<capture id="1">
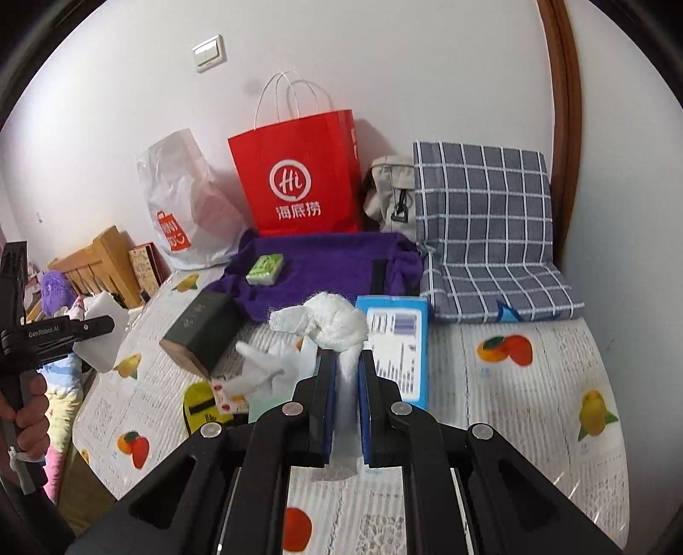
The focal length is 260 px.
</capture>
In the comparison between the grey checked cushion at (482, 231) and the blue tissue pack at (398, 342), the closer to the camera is the blue tissue pack.
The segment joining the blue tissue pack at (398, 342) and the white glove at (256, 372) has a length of 17.5cm.
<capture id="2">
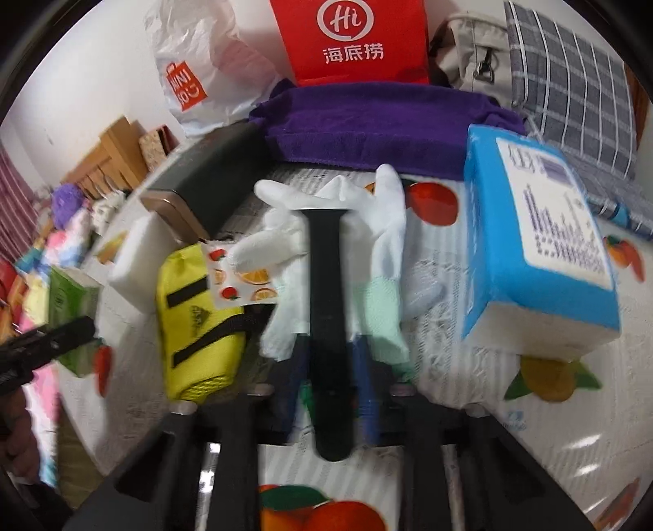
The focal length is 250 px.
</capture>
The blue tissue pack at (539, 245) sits 8.5cm from the camera.
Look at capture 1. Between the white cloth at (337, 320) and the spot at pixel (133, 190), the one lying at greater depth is the spot at pixel (133, 190).
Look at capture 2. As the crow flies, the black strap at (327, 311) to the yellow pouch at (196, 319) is 8.8cm.
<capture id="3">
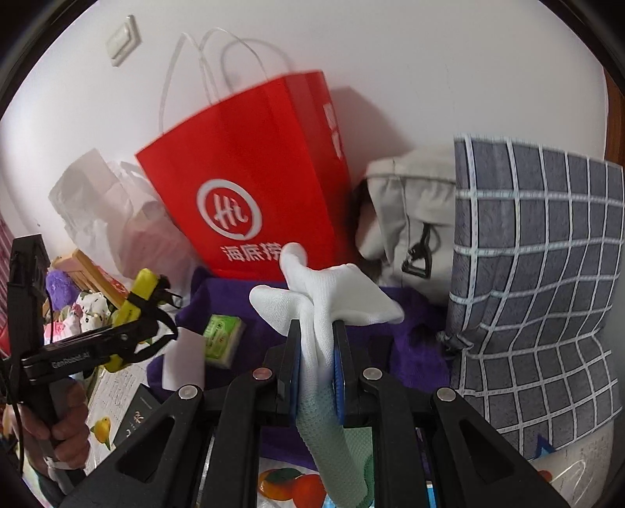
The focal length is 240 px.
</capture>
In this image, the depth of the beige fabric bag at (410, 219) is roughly 22.9cm.
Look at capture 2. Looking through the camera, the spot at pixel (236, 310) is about 13.4cm away.
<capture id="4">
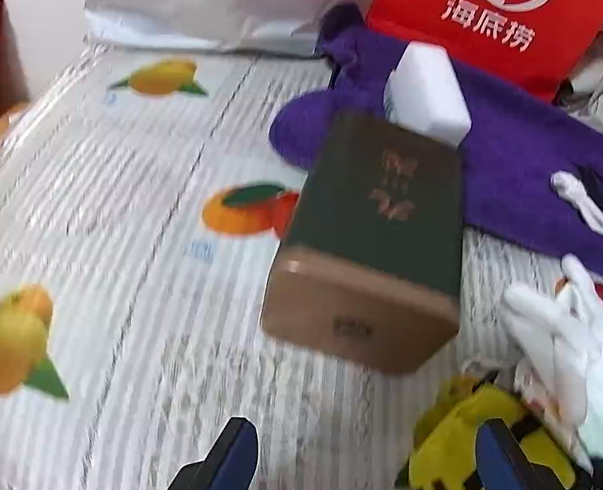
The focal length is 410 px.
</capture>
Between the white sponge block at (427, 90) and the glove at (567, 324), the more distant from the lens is the white sponge block.
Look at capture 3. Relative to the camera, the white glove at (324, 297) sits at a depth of 11.1cm.
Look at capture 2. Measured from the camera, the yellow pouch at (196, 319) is 14.5cm away.
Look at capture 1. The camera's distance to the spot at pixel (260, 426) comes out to 6.3cm.
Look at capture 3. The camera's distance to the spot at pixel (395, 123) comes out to 25.6cm.
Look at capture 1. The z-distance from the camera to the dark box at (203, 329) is 32.7cm.
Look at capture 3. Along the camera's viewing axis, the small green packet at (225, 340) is 29.2cm out.
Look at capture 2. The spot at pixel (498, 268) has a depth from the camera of 8.6cm.
